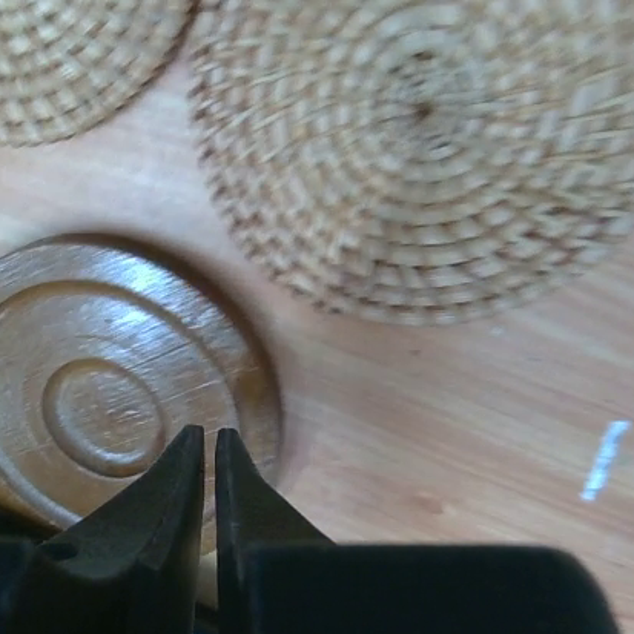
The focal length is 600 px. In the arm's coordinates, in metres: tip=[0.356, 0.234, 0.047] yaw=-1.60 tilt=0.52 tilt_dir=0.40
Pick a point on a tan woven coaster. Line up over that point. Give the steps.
Tan woven coaster: pixel (421, 161)
Spot straight below the gripper: (231, 402)
Offset right in the image ~ 0.044 m
Offset up in the image ~ 0.066 m
Image right, in the arm's axes = (cos(yaw), sin(yaw)) = (cos(-1.60), sin(-1.60)) = (-0.029, -1.000)
Image up, in the arm's axes = (-sin(yaw), cos(yaw)) = (1.000, -0.029)
Move = offset right * image right + offset up * image up = 0.044 * (-0.029, -1.000) + 0.066 * (1.000, -0.029) = (0.065, -0.046) m
Goal = tip + move = (0.356, 0.234) + (0.065, -0.046) = (0.421, 0.188) m
Distance to move = sqrt(0.065**2 + (-0.046)**2) = 0.080 m
Lined up to begin with (within 0.02 m)? 0.080 >= 0.02, so no
